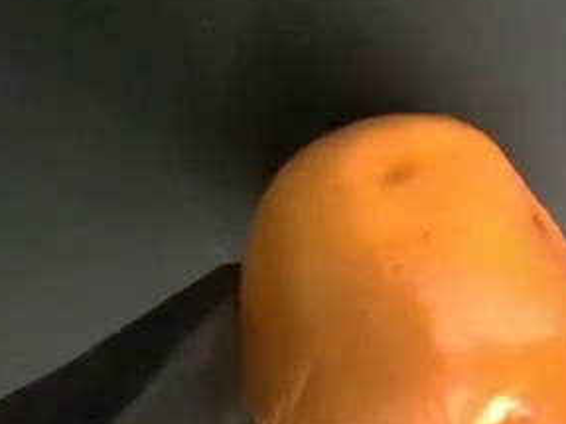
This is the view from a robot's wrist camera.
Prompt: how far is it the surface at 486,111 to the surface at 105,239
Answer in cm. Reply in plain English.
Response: The segment joining the surface at 486,111 and the surface at 105,239 has a length of 7.8 cm.

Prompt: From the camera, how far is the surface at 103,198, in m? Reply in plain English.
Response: The estimated depth of the surface at 103,198 from the camera is 0.125 m.

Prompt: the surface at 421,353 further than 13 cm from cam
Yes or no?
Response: no

